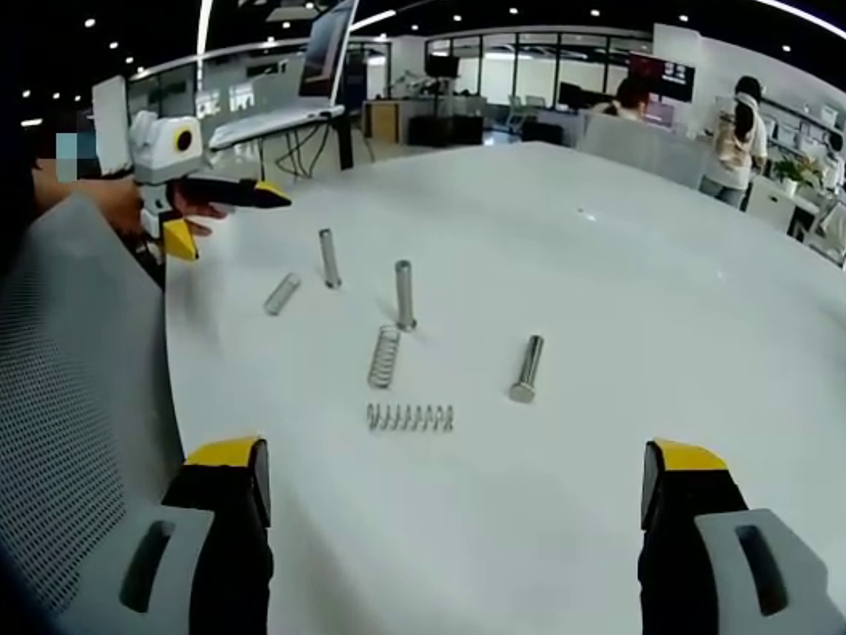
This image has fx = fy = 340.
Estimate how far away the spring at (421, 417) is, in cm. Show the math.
Physical span: about 5.4 cm
Edges: (367, 417), (452, 417)
Apparent span = 452 - 367 = 85 px
Depth = focal length * physical span / apparent span = 340 * 5.4 / 85 = 21.6 cm
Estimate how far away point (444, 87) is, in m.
4.904
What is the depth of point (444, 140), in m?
5.042
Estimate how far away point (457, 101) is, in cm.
502.0
